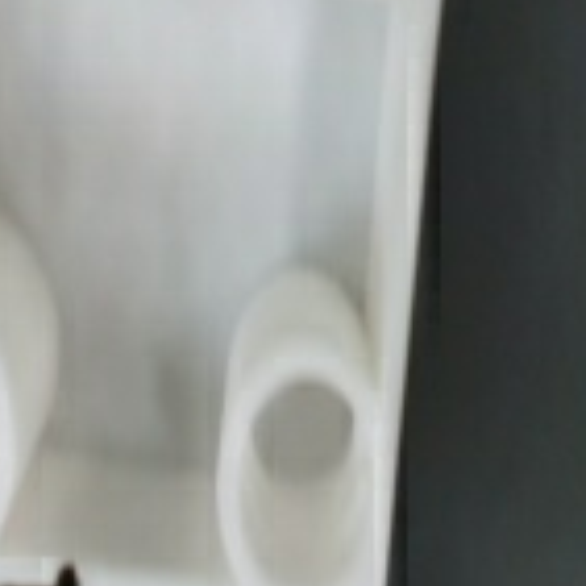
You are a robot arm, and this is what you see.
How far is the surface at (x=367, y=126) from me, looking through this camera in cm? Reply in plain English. 13.9cm from the camera.
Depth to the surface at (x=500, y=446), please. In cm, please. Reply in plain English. The depth is 15.4cm.
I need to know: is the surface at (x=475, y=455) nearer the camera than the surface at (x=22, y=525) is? No
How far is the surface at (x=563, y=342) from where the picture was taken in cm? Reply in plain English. Maybe 15.0cm.
